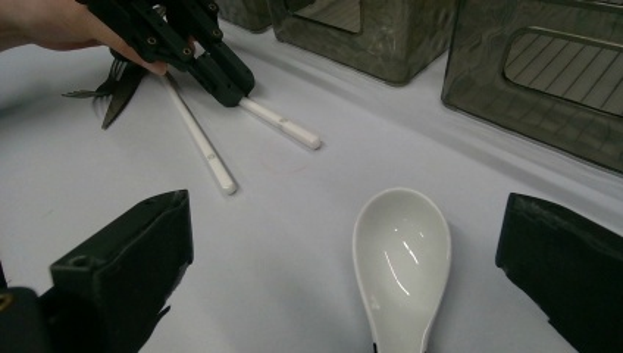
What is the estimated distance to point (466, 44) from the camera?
0.178 meters

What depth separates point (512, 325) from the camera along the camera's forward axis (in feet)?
0.415

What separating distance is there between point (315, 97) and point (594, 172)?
17.3cm

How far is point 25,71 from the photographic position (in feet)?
1.178

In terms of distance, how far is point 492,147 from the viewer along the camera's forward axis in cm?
18.4

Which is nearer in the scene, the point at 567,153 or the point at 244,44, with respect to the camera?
the point at 567,153

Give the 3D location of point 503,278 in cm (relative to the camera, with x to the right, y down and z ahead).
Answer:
(8.4, 4.5, 13.8)

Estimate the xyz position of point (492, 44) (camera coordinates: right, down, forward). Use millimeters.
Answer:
(96, -69, 167)

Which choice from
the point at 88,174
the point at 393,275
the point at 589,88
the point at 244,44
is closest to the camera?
the point at 393,275

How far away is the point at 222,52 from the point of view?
0.241 metres

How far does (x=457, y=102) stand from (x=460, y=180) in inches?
2.35

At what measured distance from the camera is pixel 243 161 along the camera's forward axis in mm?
212

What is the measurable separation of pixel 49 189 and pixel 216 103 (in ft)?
0.439

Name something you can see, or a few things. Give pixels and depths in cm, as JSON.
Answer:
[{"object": "white ceramic soup spoon", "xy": [403, 255], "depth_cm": 14.8}]

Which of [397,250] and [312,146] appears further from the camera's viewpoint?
[312,146]

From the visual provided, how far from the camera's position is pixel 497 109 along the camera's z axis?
0.615 feet

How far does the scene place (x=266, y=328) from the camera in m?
0.142

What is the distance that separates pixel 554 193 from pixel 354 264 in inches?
4.29
